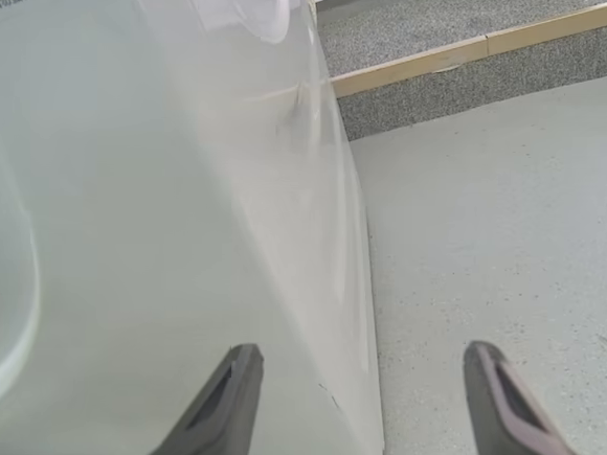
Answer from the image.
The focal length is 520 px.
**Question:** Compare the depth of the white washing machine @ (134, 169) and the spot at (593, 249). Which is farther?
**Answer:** The spot at (593, 249)

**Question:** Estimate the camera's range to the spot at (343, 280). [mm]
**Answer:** 439 mm

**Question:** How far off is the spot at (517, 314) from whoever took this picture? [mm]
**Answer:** 549 mm

